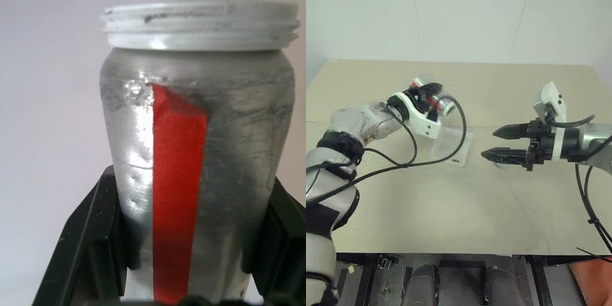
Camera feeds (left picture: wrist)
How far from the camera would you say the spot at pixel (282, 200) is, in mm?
~69 mm
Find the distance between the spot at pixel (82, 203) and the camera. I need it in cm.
~7.0 cm
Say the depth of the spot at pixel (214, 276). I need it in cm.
~7.0 cm
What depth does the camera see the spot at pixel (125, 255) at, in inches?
~2.9 in
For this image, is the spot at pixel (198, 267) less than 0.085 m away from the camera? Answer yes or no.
yes
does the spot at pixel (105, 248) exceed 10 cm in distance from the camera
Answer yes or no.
no
